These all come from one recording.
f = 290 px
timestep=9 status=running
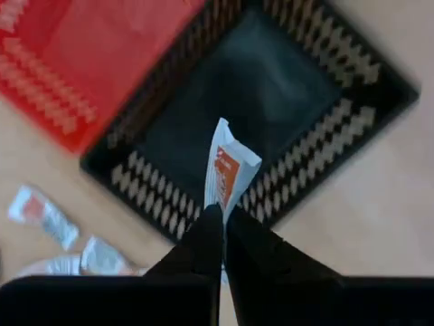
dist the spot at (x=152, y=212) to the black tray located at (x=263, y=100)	105 mm
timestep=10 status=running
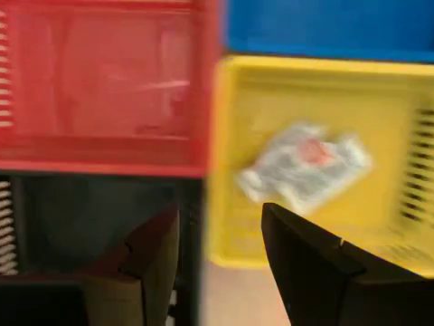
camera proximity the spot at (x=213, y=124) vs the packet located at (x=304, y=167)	the spot at (x=213, y=124)
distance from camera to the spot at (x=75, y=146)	186 mm
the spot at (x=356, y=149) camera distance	206 mm
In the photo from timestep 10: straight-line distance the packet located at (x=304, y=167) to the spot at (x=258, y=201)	39 mm
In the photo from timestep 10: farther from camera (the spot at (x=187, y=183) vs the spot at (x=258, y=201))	the spot at (x=258, y=201)
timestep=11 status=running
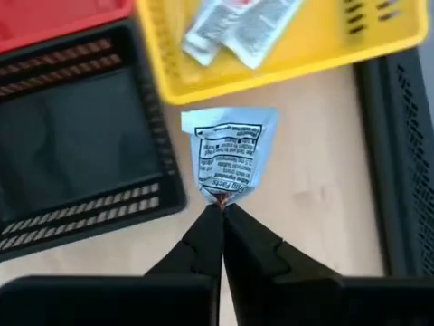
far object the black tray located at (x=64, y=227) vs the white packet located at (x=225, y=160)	the black tray
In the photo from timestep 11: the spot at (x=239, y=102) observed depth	219 mm
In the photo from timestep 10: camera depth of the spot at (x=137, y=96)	197 mm
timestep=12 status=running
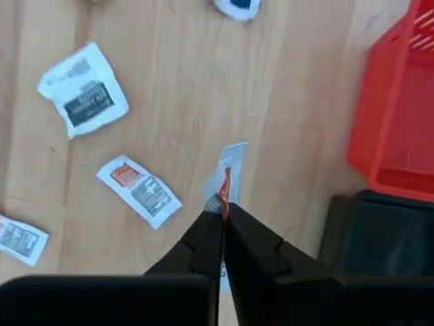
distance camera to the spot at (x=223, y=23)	211 mm
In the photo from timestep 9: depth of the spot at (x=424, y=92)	198 mm
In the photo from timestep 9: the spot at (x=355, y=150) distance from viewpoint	156 mm
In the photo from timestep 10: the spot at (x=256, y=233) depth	198 mm
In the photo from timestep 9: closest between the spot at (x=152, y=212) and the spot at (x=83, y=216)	the spot at (x=152, y=212)
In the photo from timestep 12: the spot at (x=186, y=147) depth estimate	219 mm
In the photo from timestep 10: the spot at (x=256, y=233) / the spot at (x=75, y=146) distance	134 mm
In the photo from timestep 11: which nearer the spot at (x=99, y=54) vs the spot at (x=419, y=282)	the spot at (x=419, y=282)
